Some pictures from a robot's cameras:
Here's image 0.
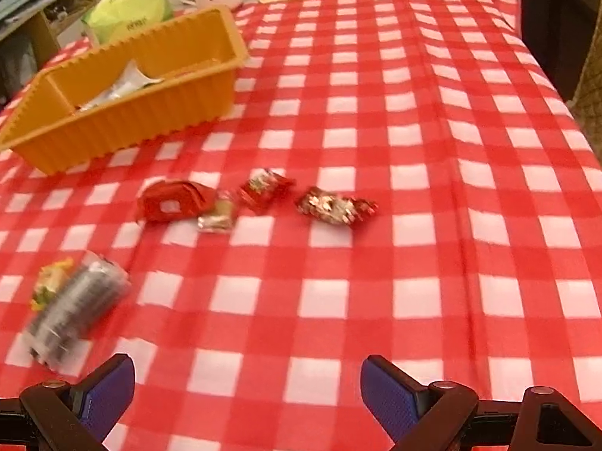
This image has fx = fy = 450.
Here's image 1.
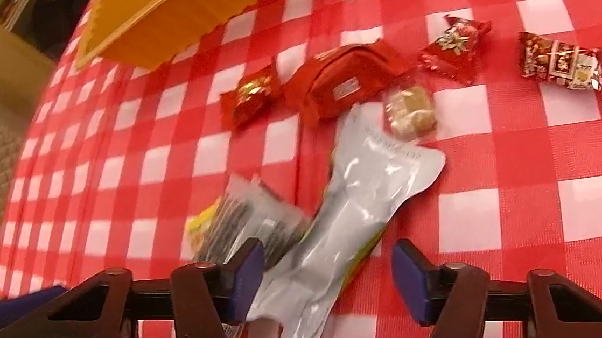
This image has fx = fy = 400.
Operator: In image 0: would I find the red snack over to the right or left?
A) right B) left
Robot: B)
